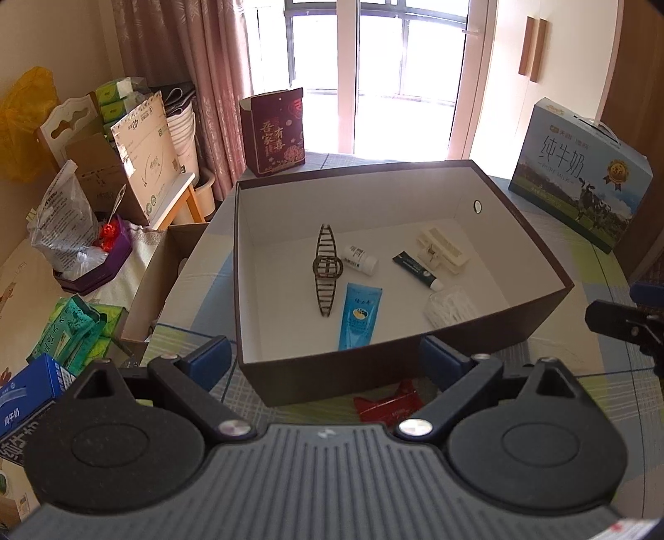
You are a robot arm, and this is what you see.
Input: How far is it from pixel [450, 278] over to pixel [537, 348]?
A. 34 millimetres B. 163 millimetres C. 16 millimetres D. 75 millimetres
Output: B
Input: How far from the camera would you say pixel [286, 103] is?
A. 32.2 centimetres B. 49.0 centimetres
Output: B
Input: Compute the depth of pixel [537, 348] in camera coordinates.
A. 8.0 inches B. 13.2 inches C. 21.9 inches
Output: B
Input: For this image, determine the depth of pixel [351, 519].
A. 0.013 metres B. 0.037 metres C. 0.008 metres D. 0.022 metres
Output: B
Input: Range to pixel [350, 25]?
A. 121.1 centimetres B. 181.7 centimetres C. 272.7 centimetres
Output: A
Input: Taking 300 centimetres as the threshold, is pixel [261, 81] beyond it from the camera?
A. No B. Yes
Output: A
